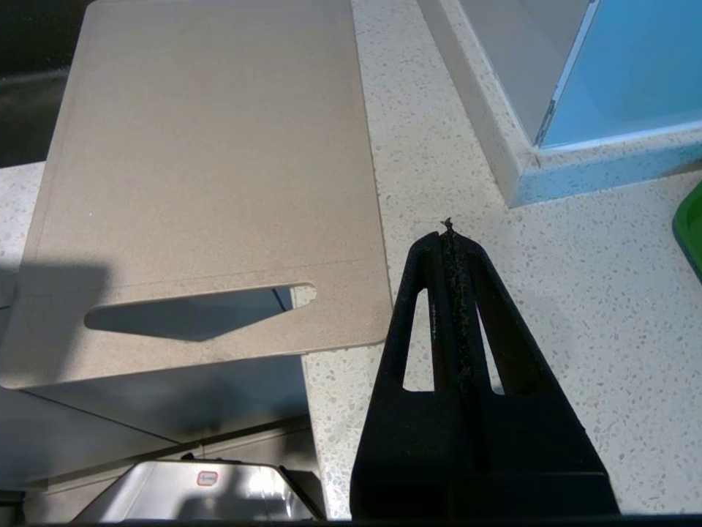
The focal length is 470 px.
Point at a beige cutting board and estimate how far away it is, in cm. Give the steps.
Pixel: (209, 191)
Endpoints: (38, 197), (370, 155)
Apparent span = √((370 − 38)² + (197 − 155)²) = 335 px
Physical span ≈ 25.9 cm
Depth = focal length × physical span ÷ apparent span = 470 × 25.9 ÷ 335 = 36.3 cm
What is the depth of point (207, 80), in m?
0.42
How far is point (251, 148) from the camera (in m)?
0.39
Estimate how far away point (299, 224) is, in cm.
35.2
